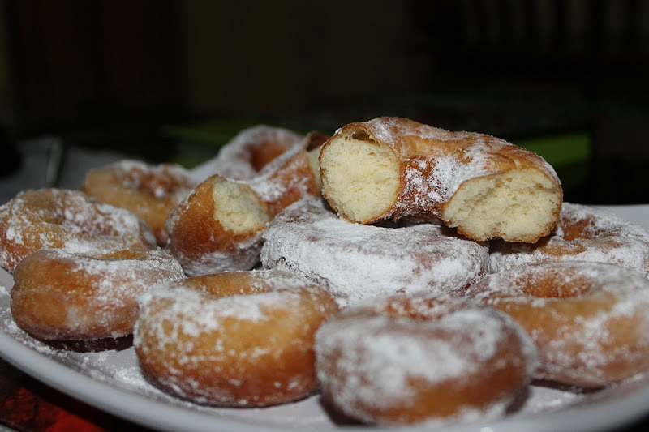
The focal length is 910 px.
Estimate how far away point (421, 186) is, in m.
0.311
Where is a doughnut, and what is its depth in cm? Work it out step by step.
Pixel: (439, 180)
Endpoints: (320, 158), (560, 202)
Apparent span = √((560 - 320)² + (202 - 158)²) = 244 px
Physical span ≈ 8.3 cm
Depth = focal length · physical span / apparent span = 910 · 8.3 / 244 = 31.0 cm
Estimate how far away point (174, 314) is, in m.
0.260
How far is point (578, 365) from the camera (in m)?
0.253
